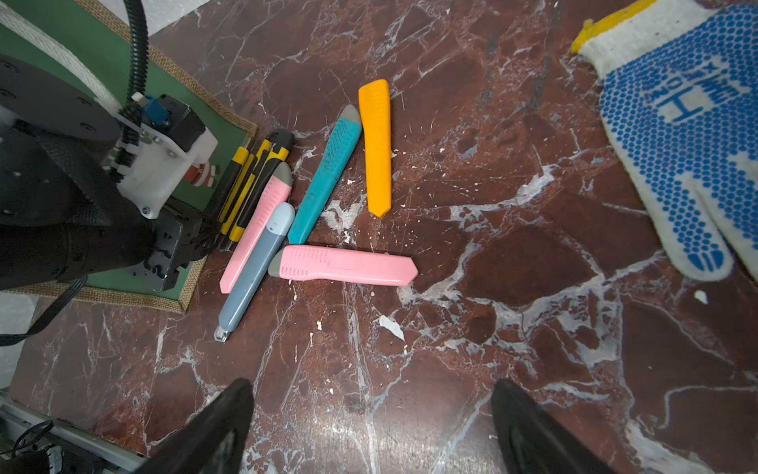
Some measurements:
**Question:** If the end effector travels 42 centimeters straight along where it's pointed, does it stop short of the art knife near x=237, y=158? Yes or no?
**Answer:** no

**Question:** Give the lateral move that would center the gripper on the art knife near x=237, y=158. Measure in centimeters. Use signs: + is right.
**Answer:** -16.6

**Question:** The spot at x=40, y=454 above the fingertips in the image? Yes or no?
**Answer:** no

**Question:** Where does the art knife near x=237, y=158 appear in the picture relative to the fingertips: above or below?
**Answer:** above

